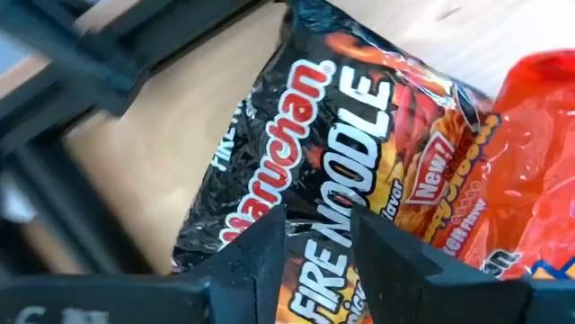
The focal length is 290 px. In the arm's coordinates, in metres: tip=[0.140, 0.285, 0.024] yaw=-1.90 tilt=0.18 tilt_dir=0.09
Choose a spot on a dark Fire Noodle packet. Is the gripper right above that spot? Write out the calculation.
Dark Fire Noodle packet: pixel (332, 154)
Going straight down, the gripper lands at: (316, 214)
Gap right in the image ≈ 0.005 m
Gap up in the image ≈ 0.024 m
Image right, in the arm's axes = (cos(yaw), sin(yaw)) = (cos(-1.90), sin(-1.90)) = (-0.323, -0.946)
Image up, in the arm's axes = (-sin(yaw), cos(yaw)) = (0.946, -0.323)
Move = gap right × image right + gap up × image up = 0.005 × (-0.323, -0.946) + 0.024 × (0.946, -0.323) = (0.021, -0.012) m
Goal = tip + move = (0.140, 0.285) + (0.021, -0.012) = (0.161, 0.273) m
Length of the move = √(0.021² + (-0.012)²) = 0.024 m
Lined up (within 0.02 m)? 0.024 ≥ 0.02, so no
